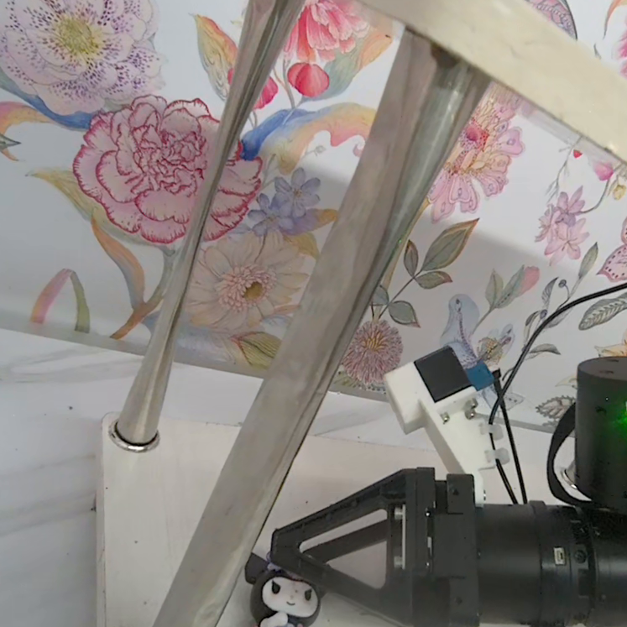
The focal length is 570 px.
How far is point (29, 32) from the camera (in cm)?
42.8
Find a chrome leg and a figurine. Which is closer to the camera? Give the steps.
Chrome leg: at (435, 89), depth ≈ 13.3 cm
Figurine: at (284, 596), depth ≈ 29.6 cm
Depths: 13.3 < 29.6
Closer to the camera: chrome leg
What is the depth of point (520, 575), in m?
0.26
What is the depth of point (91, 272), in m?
0.54
